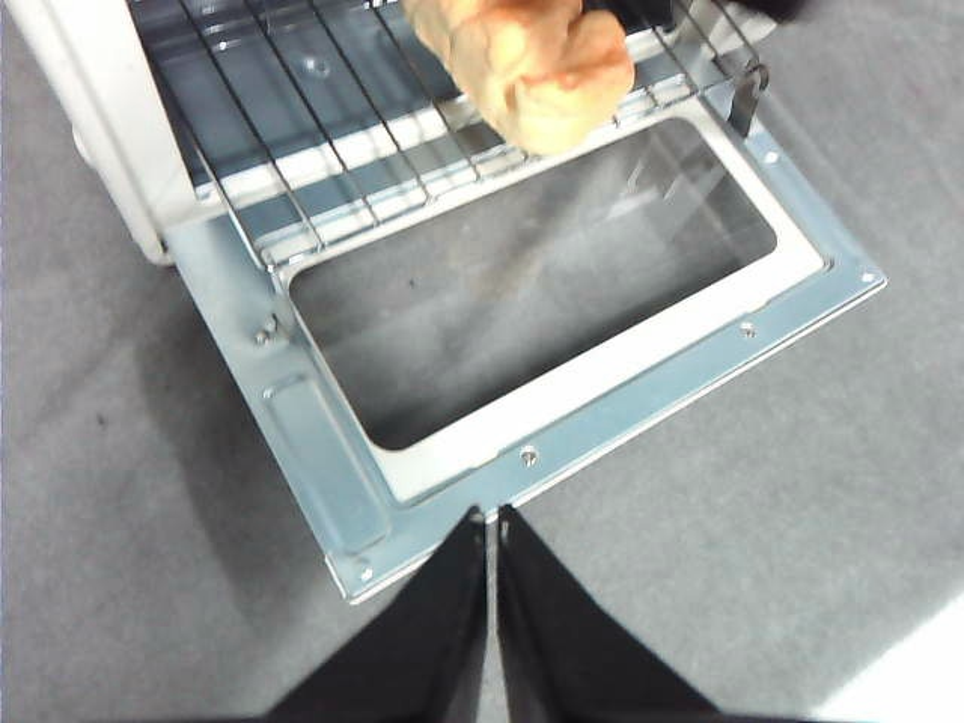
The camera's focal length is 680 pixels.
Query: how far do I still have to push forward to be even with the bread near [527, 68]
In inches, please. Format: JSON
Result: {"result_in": 6.4}
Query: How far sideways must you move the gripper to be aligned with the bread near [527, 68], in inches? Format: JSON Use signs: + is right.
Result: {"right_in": 0.5}
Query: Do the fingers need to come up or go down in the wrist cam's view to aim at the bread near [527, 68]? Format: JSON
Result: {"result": "up"}
